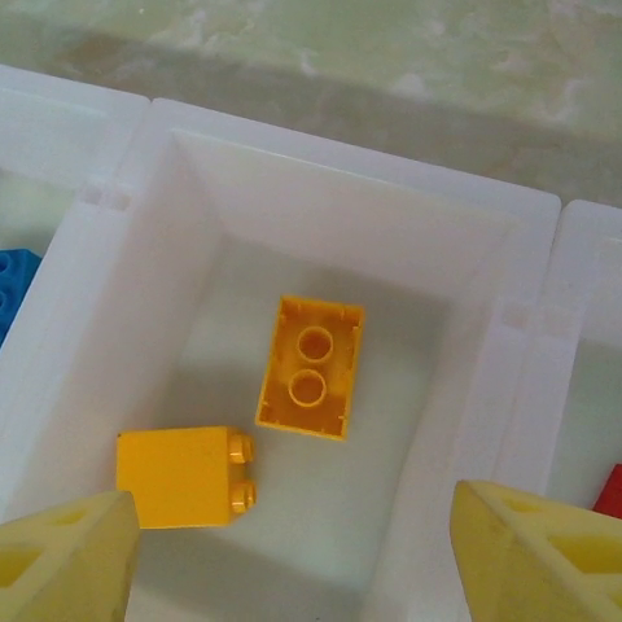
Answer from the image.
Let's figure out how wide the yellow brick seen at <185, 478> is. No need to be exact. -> 3 cm.
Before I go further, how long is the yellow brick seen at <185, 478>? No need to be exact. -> 4 cm.
